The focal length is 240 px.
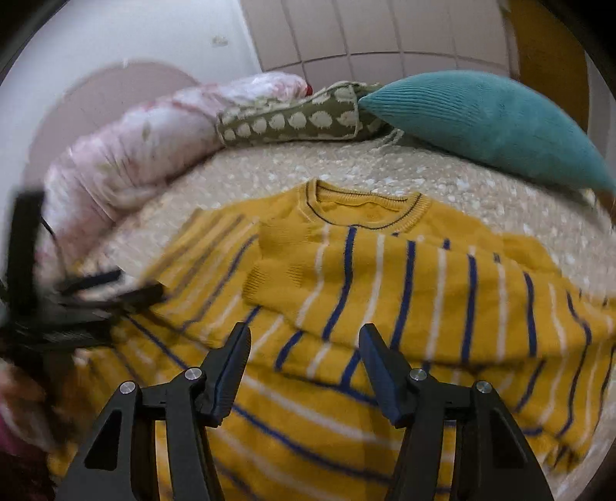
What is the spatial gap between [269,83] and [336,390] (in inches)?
43.58

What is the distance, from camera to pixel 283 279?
0.566 ft

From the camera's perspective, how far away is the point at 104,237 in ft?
1.44

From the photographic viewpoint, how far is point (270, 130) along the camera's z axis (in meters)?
0.44

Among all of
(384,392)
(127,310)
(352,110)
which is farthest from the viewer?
(352,110)

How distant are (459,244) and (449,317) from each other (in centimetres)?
6.2

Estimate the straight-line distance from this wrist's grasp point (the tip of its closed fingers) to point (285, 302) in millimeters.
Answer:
39

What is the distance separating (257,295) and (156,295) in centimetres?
8.1

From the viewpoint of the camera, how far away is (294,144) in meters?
0.45

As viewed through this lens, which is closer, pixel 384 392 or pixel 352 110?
pixel 384 392

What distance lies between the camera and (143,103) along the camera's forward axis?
3.054ft

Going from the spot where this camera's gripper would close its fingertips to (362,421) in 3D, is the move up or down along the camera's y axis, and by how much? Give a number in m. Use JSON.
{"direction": "down", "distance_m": 0.048}

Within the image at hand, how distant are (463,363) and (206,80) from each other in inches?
81.31

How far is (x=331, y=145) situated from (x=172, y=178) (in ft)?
1.50

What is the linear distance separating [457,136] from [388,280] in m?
0.27

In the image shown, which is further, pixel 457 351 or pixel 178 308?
pixel 178 308

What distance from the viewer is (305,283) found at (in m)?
0.17

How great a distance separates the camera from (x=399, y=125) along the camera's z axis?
0.29 metres

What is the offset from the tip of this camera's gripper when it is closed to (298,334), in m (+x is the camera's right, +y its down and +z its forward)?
(-0.005, 0.008, 0.020)

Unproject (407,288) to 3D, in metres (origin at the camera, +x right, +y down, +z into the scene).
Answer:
(0.063, 0.014, 0.134)

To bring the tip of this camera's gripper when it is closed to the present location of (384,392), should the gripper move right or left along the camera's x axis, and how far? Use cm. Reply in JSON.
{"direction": "right", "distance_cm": 2.8}

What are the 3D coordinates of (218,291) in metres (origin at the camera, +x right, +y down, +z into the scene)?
(-0.071, 0.021, 0.189)

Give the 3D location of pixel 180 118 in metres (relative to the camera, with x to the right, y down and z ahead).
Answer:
(-0.319, -0.378, 0.463)

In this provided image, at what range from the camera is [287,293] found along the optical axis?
16.7cm

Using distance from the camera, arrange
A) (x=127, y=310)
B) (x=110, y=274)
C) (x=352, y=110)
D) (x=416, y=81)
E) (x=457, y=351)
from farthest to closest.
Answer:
(x=352, y=110) > (x=416, y=81) > (x=110, y=274) > (x=127, y=310) > (x=457, y=351)

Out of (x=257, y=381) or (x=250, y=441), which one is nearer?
(x=250, y=441)

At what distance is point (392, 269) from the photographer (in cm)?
14.1
